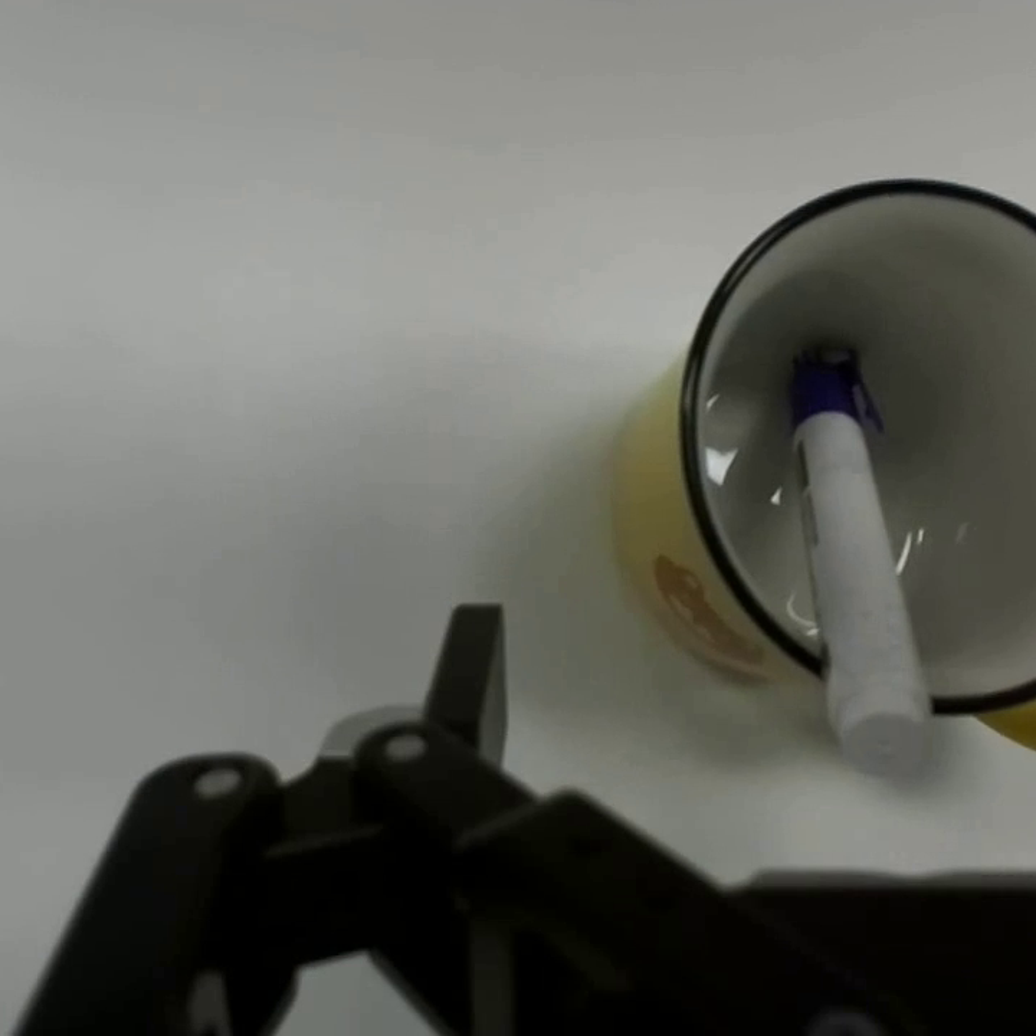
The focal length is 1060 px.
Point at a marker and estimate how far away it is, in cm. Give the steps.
Position in the image: (856, 561)
Edges: (811, 573), (893, 562)
Apparent span = sqrt((893 - 811)^2 + (573 - 562)^2) = 83 px
Actual span ≈ 1.3 cm
Depth = focal length * actual span / apparent span = 1060 * 1.3 / 83 = 16.6 cm
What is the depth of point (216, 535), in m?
0.239
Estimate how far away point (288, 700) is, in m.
0.237
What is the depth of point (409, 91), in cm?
26.2
